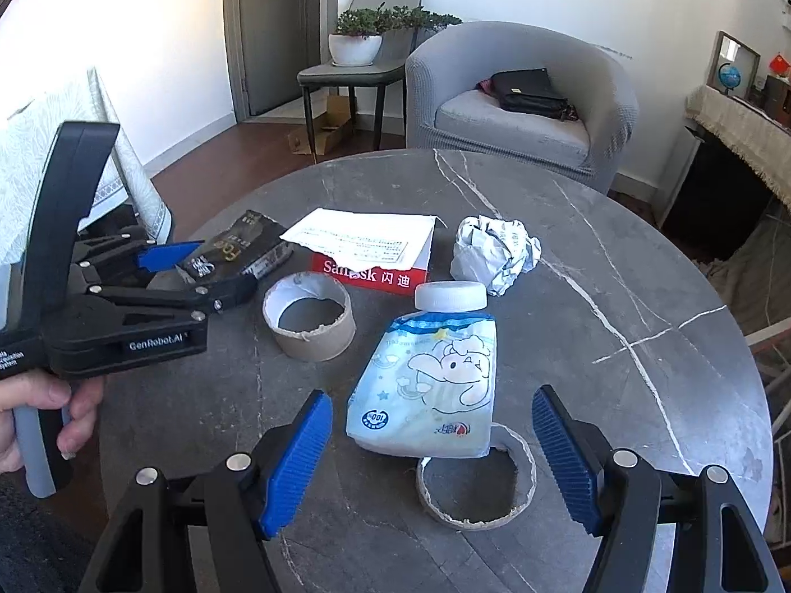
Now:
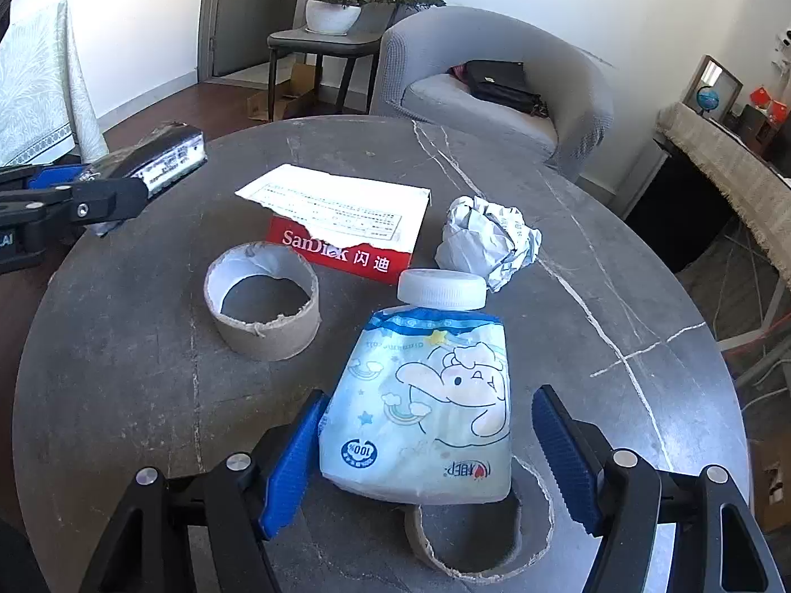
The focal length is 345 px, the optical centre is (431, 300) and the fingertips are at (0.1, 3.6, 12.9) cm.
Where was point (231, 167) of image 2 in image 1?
[277, 211]
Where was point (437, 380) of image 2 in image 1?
[438, 365]
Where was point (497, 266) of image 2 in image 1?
[499, 273]
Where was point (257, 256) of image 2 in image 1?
[303, 283]
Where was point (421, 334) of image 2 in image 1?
[429, 332]
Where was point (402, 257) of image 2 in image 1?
[418, 274]
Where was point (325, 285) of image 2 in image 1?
[359, 301]
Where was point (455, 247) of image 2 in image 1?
[463, 261]
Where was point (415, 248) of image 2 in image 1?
[430, 265]
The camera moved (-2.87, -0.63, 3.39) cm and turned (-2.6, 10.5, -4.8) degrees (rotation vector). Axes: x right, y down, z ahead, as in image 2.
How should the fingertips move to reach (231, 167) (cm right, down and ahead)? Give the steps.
Same point in image 1: (277, 211)
Lens distortion: too large to triangulate
Depth ≈ 19.8 cm
Right of the camera ≈ -13.9 cm
Down from the camera ≈ -9.2 cm
From the fingertips = (right, down, depth) − fingertips = (-13.9, -9.2, 19.8) − (0.1, 3.6, 12.9) = (-14.0, -12.8, 6.9) cm
Between the fingers? no
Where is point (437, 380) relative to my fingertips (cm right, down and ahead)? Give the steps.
Same point in image 1: (438, 365)
Lens distortion: small
Corrected for the turn = (438, 365) rotated by (2.6, -10.5, 4.8) degrees = (370, 347)
Parallax in x = 370 − 437 = -67 px
Pixels from centre = 370 − 431 = -61 px
Depth = (focal length × move right − pixels from centre × move ahead) / parallax = (345 × (-2.87) − (-61) × 3.39) / (-67) = (-990.15 − (-206.79)) / (-67) = -783.36 / (-67) = 11.7 cm
Right of the camera = (x − centre x) × depth / focal length = (437 − 431) × 11.7 / 345 = 0.2 cm
Down from the camera = (y − centre y) × depth / focal length = (380 − 300) × 11.7 / 345 = 2.7 cm
From the fingertips = (right, down, depth) − fingertips = (0.2, 2.7, 11.7) − (0.1, 3.6, 12.9) = (0.1, -0.9, -1.2) cm
Between the fingers? maybe
